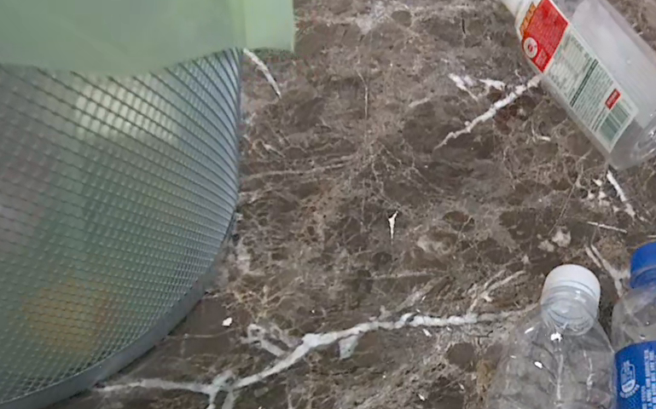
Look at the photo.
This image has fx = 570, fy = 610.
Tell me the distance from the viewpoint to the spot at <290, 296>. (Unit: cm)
30.0
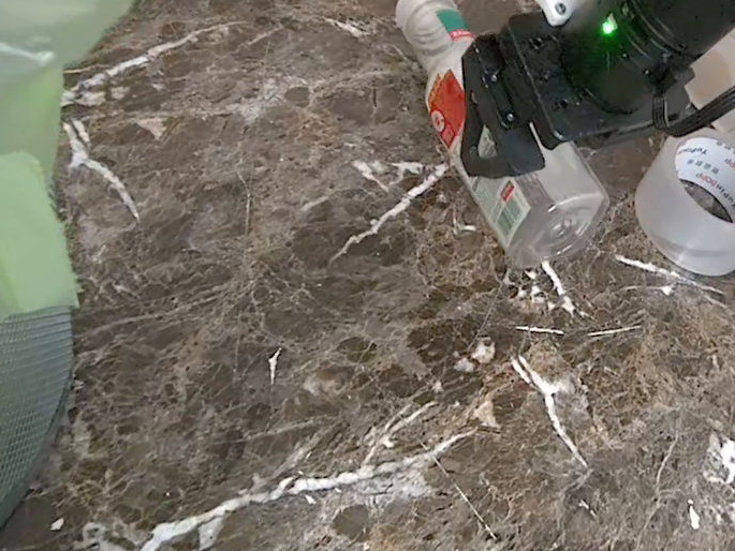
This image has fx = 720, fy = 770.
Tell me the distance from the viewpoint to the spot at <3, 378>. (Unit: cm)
29.4
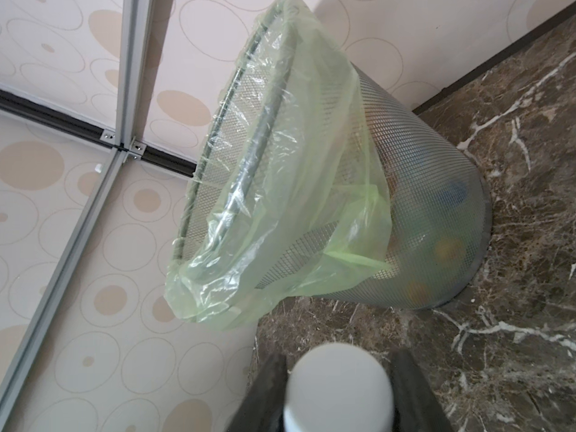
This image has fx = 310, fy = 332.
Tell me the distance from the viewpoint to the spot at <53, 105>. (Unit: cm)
75.5
